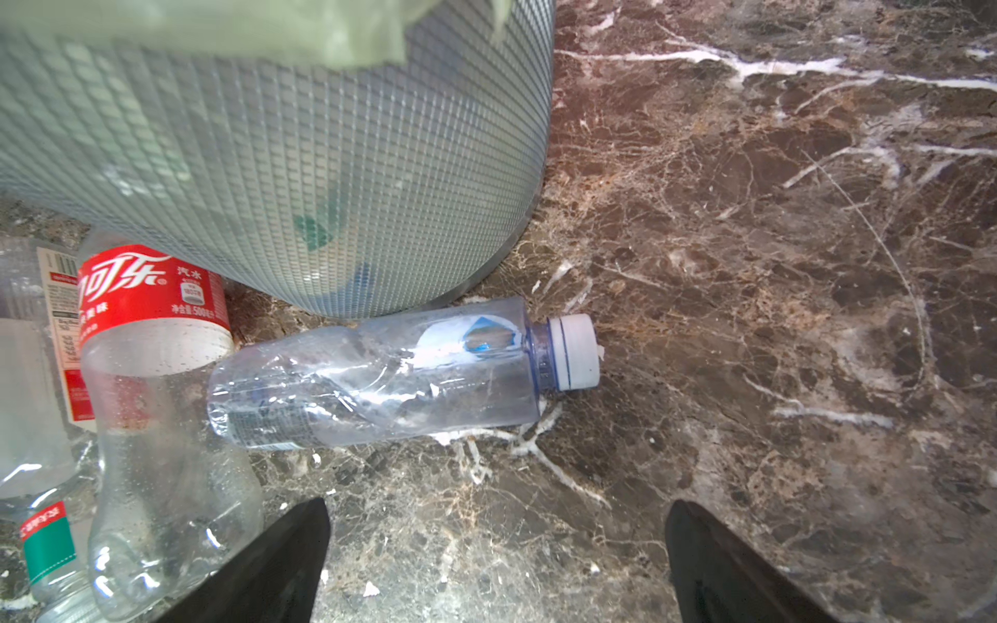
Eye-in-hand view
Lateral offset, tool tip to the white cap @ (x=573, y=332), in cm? Right by 3.6 centimetres
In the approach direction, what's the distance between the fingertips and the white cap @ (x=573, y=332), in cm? Around 7.0 centimetres
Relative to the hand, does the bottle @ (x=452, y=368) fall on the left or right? Left
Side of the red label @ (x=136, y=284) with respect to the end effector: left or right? Left
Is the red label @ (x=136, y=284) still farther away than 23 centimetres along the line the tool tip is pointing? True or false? False
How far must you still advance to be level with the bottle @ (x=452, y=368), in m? Around 0.061 metres
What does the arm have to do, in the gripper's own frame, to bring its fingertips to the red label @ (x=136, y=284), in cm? Left by 18.3 centimetres, up by 2.2 centimetres, forward by 11.1 centimetres
